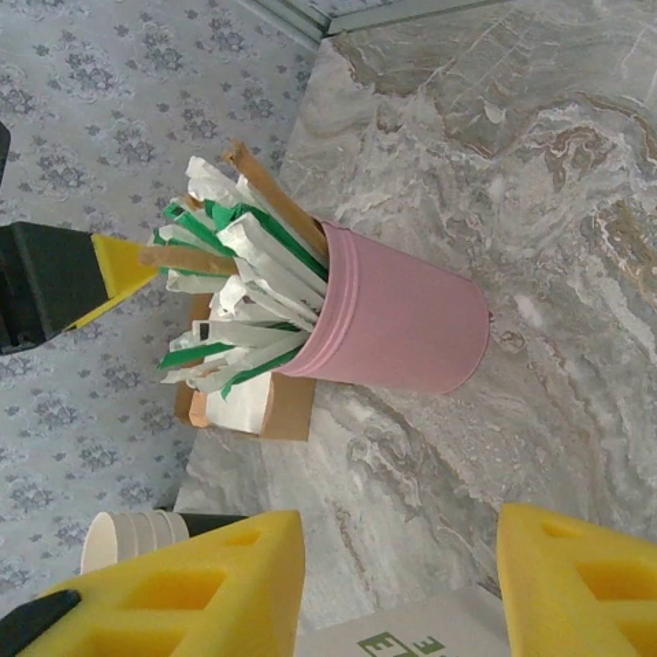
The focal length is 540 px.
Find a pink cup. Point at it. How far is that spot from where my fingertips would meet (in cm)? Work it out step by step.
Where the fingertips would meet: at (400, 531), depth ≈ 9.3 cm
Pink cup: at (403, 325), depth ≈ 35.5 cm
Ahead = object depth − fingertip depth = 35.5 − 9.3 = 26.2 cm
Right of the fingertips ≈ 0.4 cm
Down from the fingertips ≈ -3.8 cm
Distance = √(ahead² + right² + down²) = √(26.2² + 0.4² + (-3.8)²) = 26.5 cm
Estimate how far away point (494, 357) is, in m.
0.409
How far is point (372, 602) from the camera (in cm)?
45.1
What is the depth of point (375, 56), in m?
0.597
